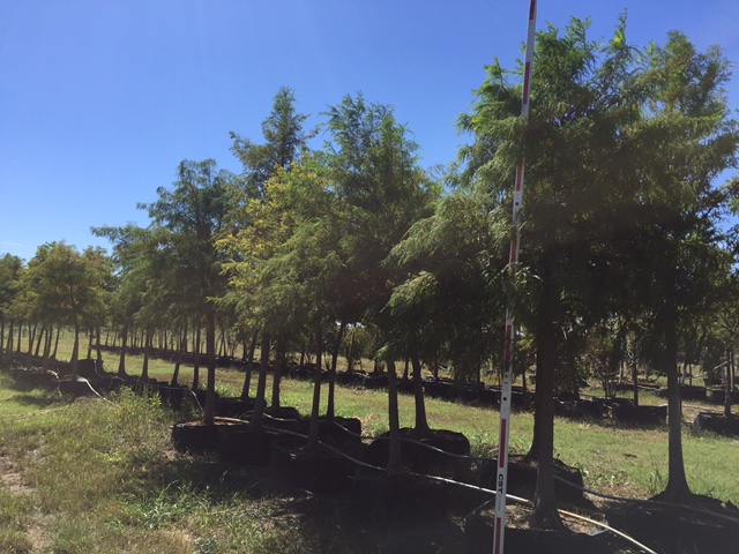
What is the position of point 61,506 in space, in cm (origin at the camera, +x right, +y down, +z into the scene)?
(-383, 286, 684)

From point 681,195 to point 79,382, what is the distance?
18266mm

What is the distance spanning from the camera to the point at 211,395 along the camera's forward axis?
10.7 meters

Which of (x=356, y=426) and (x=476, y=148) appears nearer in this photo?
(x=476, y=148)

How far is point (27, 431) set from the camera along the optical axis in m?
11.7

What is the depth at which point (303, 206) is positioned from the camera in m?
6.84

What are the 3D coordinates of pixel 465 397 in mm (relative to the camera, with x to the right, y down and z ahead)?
(3654, 4573, 20797)

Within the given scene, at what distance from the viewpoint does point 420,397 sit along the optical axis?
9.06m

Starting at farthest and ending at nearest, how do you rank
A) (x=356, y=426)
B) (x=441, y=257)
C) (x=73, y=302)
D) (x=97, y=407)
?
(x=73, y=302), (x=97, y=407), (x=356, y=426), (x=441, y=257)

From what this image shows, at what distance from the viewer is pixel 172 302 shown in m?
10.4

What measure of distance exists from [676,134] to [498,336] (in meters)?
2.12

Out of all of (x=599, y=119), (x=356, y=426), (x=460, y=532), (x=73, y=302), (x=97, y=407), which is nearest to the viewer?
(x=599, y=119)

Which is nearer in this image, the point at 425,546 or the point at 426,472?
the point at 425,546

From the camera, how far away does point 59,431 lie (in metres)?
11.4

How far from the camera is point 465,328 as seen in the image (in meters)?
5.00

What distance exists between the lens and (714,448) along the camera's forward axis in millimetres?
11891

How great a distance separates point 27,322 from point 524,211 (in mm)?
33410

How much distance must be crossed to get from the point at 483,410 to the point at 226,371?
1902cm

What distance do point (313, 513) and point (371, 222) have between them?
147 inches

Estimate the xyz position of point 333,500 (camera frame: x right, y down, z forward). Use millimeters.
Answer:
(-496, 3049, 7488)

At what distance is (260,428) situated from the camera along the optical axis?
386 inches

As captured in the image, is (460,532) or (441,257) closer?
(441,257)

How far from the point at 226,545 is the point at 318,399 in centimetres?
300
